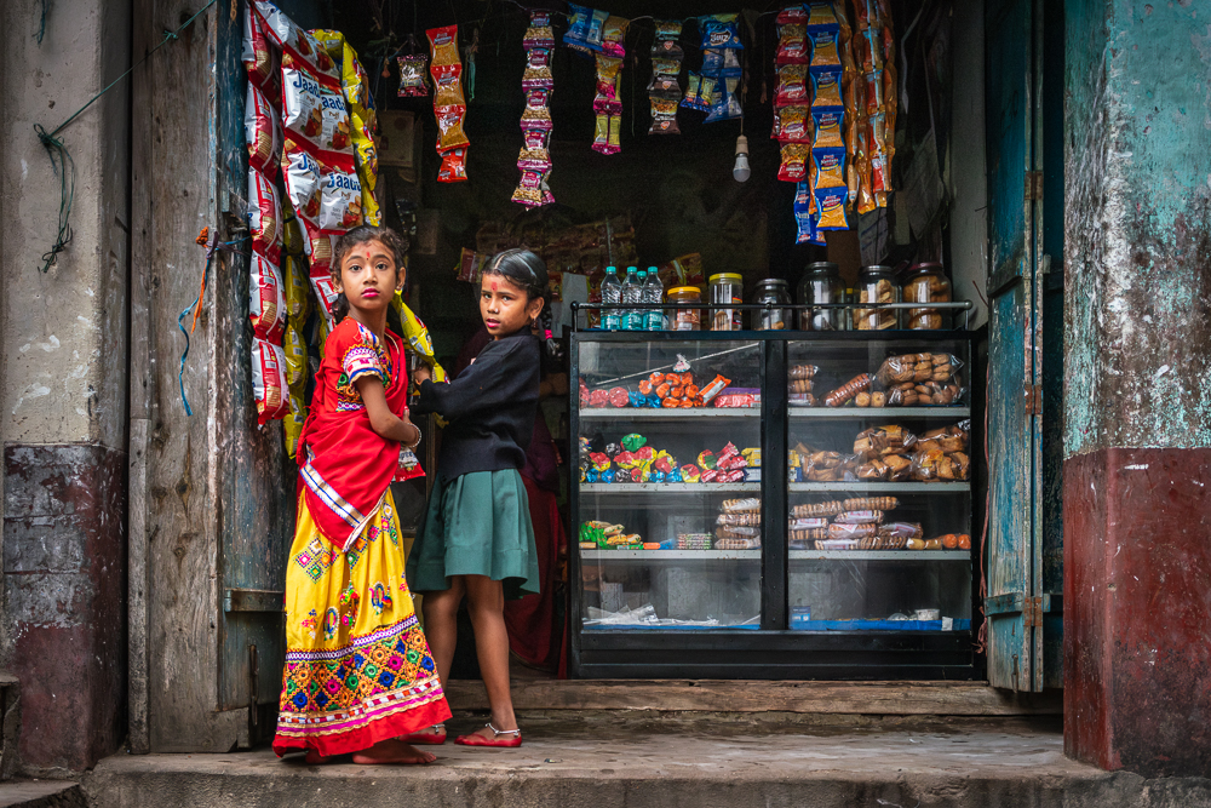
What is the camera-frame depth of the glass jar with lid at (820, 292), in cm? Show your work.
Edge pixels: (821, 261), (820, 330)
Actual span across the line of sight ≈ 34.7 cm
Span in the image = √((821 − 820)² + (330 − 261)²) = 69 px
Focal length ≈ 980 px
Depth = focal length × actual span ÷ span in the image = 980 × 34.7 ÷ 69 = 492.8 cm
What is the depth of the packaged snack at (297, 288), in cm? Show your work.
Edge pixels: (298, 256), (304, 322)
Actual span across the line of sight ≈ 24.5 cm
Span in the image = √((304 − 298)² + (322 − 256)²) = 66 px
Depth = focal length × actual span ÷ span in the image = 980 × 24.5 ÷ 66 = 363.8 cm
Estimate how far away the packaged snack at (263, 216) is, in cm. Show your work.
Edge pixels: (260, 171), (268, 259)
Actual span across the line of sight ≈ 31.2 cm
Span in the image = √((268 − 260)² + (259 − 171)²) = 88 px
Depth = focal length × actual span ÷ span in the image = 980 × 31.2 ÷ 88 = 347.5 cm
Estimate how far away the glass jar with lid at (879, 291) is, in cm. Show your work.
Edge pixels: (875, 265), (875, 329)
Actual span across the line of sight ≈ 31.5 cm
Span in the image = 329 − 265 = 64 px
Depth = focal length × actual span ÷ span in the image = 980 × 31.5 ÷ 64 = 482.3 cm
